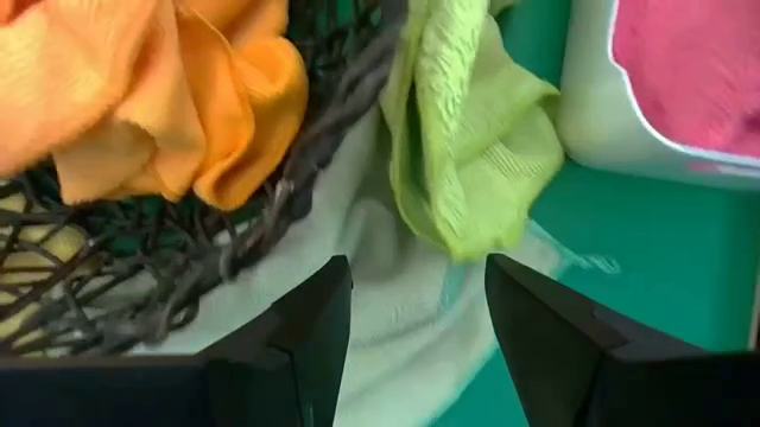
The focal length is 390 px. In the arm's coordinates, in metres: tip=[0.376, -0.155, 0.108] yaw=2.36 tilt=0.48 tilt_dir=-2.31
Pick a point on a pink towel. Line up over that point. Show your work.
Pink towel: pixel (688, 59)
Where the gripper would land: (406, 271)
Offset right in the picture ≈ 0.105 m
Offset up in the picture ≈ 0.082 m
Picture right, in the arm's axes = (cos(yaw), sin(yaw)) = (cos(2.36), sin(2.36)) = (-0.710, 0.704)
Picture up, in the arm's axes = (-sin(yaw), cos(yaw)) = (-0.704, -0.710)
Move = offset right · picture right + offset up · picture up = 0.105 · (-0.710, 0.704) + 0.082 · (-0.704, -0.710) = (-0.132, 0.016) m
Target = tip + move = (0.376, -0.155) + (-0.132, 0.016) = (0.244, -0.139) m
Length of the move = √((-0.132)² + 0.016²) = 0.133 m
Lined up before the move (within 0.02 m)? 0.133 ≥ 0.02, so no
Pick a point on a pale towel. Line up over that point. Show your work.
Pale towel: pixel (380, 295)
Where the gripper would land: (406, 271)
Offset right in the picture ≈ -0.011 m
Offset up in the picture ≈ -0.010 m
Picture right, in the arm's axes = (cos(yaw), sin(yaw)) = (cos(2.36), sin(2.36)) = (-0.710, 0.704)
Picture up, in the arm's axes = (-sin(yaw), cos(yaw)) = (-0.704, -0.710)
Move = offset right · picture right + offset up · picture up = -0.011 · (-0.710, 0.704) + (-0.010) · (-0.704, -0.710) = (0.015, -0.001) m
Target = tip + move = (0.376, -0.155) + (0.015, -0.001) = (0.391, -0.156) m
Length of the move = √(0.015² + (-0.001)²) = 0.015 m
Lined up before the move (within 0.02 m)? 0.015 < 0.02, so yes
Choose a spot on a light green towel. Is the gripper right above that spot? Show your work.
Light green towel: pixel (468, 141)
Where the gripper would land: (406, 271)
Offset right in the picture ≈ 0.027 m
Offset up in the picture ≈ 0.058 m
Picture right, in the arm's axes = (cos(yaw), sin(yaw)) = (cos(2.36), sin(2.36)) = (-0.710, 0.704)
Picture up, in the arm's axes = (-sin(yaw), cos(yaw)) = (-0.704, -0.710)
Move = offset right · picture right + offset up · picture up = 0.027 · (-0.710, 0.704) + 0.058 · (-0.704, -0.710) = (-0.060, -0.022) m
Target = tip + move = (0.376, -0.155) + (-0.060, -0.022) = (0.316, -0.177) m
Length of the move = √((-0.060)² + (-0.022)²) = 0.064 m
Lined up (within 0.02 m)? 0.064 ≥ 0.02, so no
